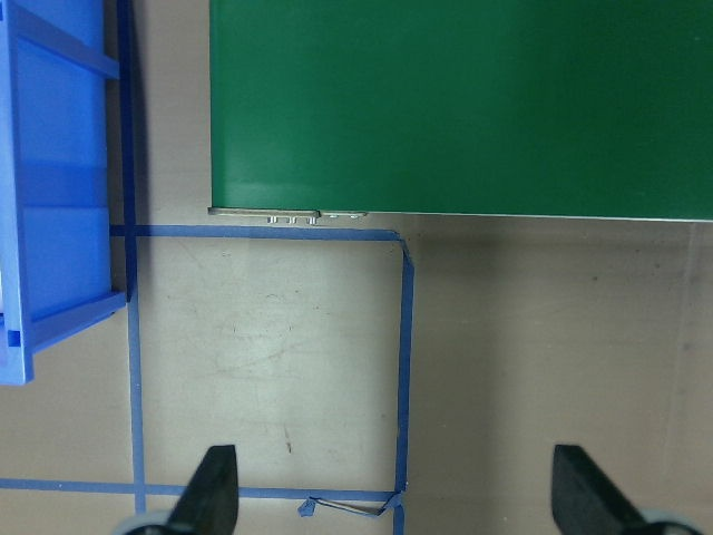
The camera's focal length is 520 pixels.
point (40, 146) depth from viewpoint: 341 millimeters.
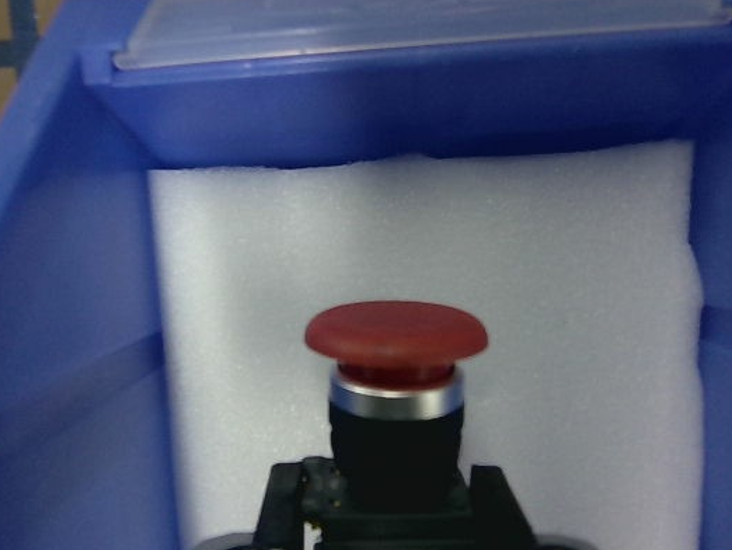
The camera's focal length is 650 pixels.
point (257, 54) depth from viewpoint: 167 millimeters.
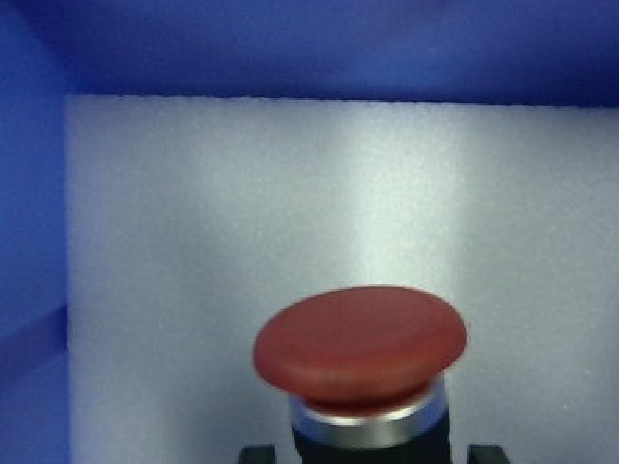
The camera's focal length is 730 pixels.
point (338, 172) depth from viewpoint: 176 millimeters.
